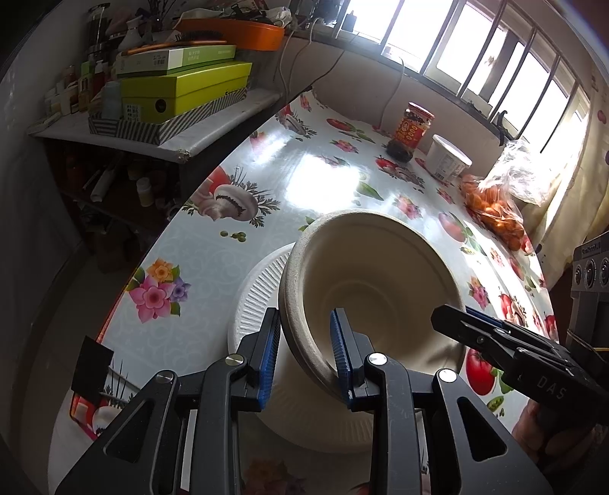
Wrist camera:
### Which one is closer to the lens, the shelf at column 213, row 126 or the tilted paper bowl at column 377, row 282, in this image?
the tilted paper bowl

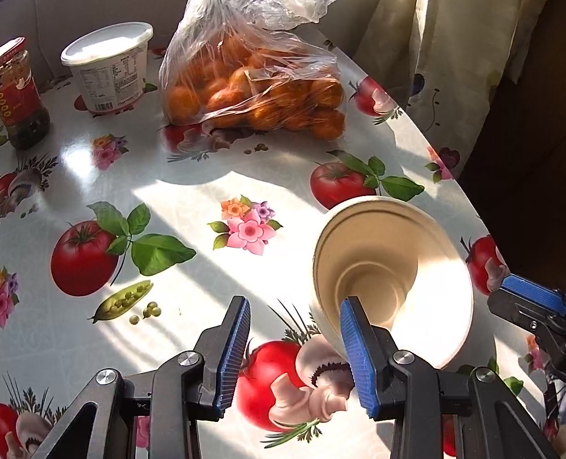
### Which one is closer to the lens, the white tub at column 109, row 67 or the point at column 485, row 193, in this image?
the white tub at column 109, row 67

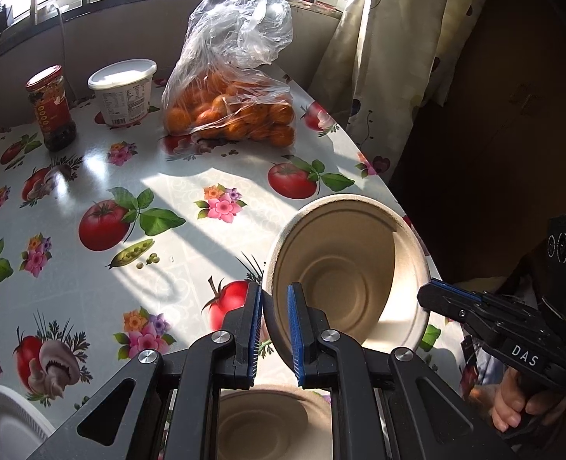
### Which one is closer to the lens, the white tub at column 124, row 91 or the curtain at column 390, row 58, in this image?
the white tub

